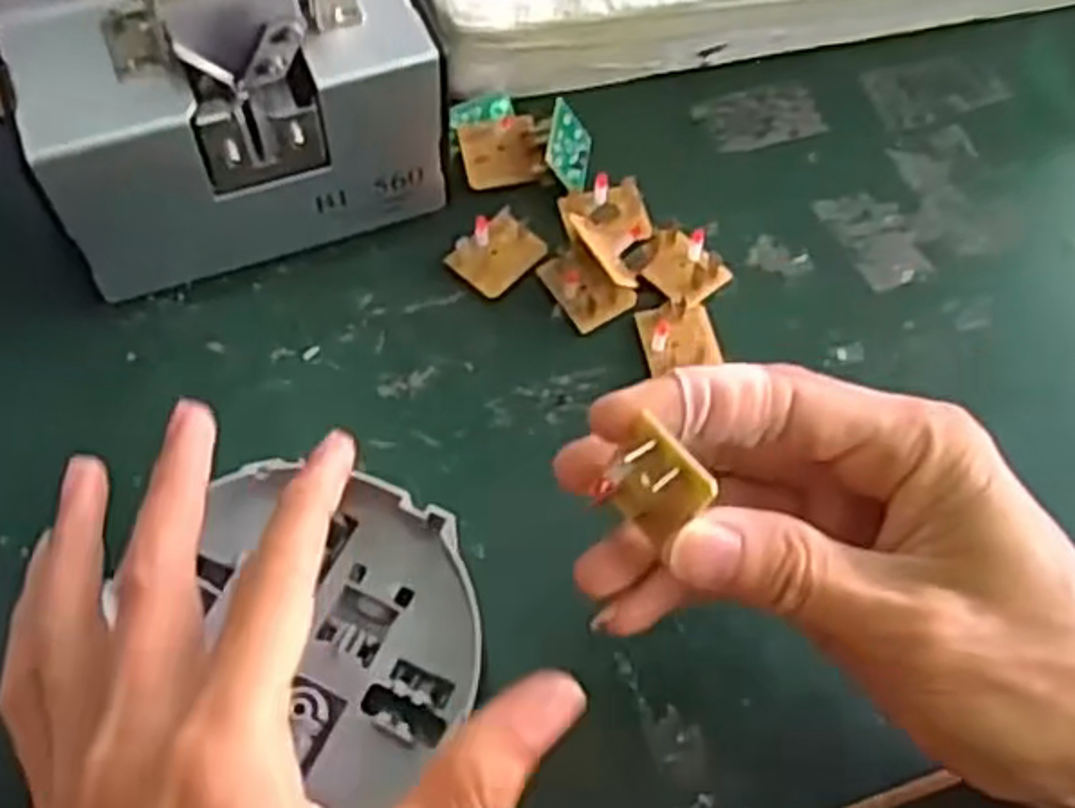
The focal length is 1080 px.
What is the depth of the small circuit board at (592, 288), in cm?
37.2
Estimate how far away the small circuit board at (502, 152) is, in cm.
40.2
